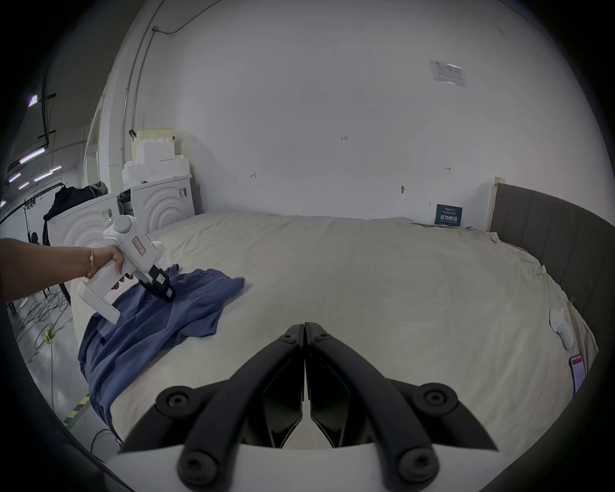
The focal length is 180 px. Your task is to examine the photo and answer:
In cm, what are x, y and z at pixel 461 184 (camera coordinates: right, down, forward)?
(87.5, -35.1, 76.0)

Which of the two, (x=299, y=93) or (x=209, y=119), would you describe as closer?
(x=299, y=93)

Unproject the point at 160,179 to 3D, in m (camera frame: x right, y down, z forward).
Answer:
(-1.111, -0.506, 1.022)

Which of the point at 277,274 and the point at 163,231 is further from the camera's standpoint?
the point at 163,231

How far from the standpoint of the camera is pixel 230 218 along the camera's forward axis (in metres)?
1.06

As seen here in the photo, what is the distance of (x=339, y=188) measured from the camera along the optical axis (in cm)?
103.0

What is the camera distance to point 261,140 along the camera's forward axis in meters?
1.07

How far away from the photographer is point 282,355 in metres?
0.07

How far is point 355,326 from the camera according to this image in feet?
0.97

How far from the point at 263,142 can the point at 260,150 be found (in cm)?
5.8

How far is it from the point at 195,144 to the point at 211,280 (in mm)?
1523

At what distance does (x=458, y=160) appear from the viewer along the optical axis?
2.350 feet

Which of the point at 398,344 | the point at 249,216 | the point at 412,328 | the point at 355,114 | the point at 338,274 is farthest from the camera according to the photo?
the point at 249,216

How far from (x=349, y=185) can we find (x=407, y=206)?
0.36 m

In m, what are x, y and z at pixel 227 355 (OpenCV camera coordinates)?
(-0.129, 0.175, 0.241)

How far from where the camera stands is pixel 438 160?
2.515ft

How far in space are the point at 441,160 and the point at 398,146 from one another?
0.871ft

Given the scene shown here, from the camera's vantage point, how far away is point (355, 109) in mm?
816

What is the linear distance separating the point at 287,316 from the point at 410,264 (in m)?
0.37

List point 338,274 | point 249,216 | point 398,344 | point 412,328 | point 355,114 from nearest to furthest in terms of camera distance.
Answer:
point 398,344
point 412,328
point 338,274
point 355,114
point 249,216

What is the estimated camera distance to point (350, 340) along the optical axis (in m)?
0.27

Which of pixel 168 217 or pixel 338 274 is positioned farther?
pixel 168 217

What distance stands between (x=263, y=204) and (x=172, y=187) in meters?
0.76
